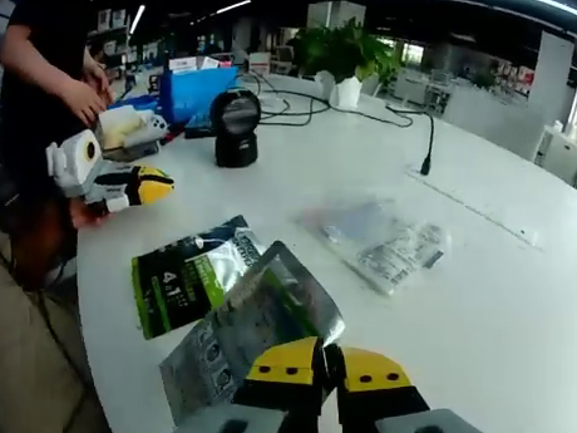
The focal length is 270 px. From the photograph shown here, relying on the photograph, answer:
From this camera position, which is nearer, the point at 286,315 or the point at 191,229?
the point at 286,315

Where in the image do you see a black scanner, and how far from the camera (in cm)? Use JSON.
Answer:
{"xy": [236, 128], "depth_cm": 43.8}

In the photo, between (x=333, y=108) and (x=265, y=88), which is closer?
(x=333, y=108)

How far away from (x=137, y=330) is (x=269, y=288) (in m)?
0.17

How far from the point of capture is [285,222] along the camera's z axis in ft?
1.14

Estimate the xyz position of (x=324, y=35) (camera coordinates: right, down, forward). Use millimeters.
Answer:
(91, -604, 736)

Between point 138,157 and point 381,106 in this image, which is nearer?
point 138,157

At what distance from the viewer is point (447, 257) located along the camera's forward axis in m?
0.29

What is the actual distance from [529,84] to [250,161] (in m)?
5.56

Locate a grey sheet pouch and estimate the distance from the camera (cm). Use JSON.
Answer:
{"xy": [251, 325], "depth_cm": 13.8}

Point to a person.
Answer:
(54,79)

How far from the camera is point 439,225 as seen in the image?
34.2 centimetres

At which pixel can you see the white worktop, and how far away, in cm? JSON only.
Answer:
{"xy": [524, 319], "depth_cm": 19.5}

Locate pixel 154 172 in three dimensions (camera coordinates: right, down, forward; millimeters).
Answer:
(-192, -60, 341)

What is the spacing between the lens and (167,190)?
0.34 m

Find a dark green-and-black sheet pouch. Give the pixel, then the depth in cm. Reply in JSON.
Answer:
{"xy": [186, 277], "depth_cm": 26.1}

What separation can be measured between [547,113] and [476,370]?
17.868 ft

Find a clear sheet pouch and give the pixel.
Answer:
(384, 241)

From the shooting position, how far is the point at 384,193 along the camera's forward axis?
410 millimetres

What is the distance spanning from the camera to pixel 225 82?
72.1 centimetres

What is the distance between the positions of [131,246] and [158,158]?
0.28 m

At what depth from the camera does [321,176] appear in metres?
0.45

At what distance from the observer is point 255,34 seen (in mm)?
4903
